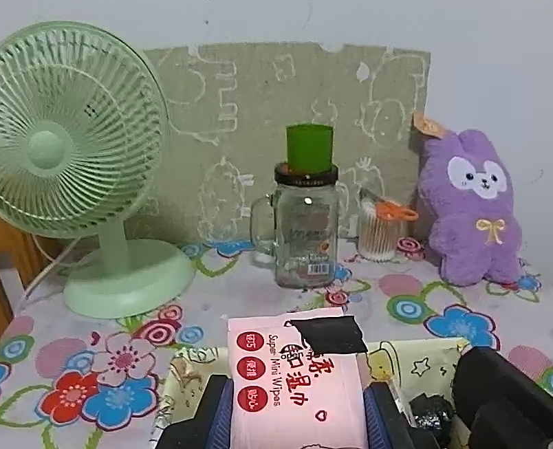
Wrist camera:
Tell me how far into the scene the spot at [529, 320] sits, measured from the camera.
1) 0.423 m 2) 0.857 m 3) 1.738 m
1) 0.423 m
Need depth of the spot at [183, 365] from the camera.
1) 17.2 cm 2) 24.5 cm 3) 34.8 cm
2) 24.5 cm
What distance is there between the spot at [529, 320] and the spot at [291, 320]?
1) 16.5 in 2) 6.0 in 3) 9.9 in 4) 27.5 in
1) 16.5 in
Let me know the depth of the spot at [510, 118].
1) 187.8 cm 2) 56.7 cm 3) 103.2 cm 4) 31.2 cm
2) 56.7 cm
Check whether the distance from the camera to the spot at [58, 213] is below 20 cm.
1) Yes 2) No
2) No
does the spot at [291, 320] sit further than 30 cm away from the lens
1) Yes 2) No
2) No
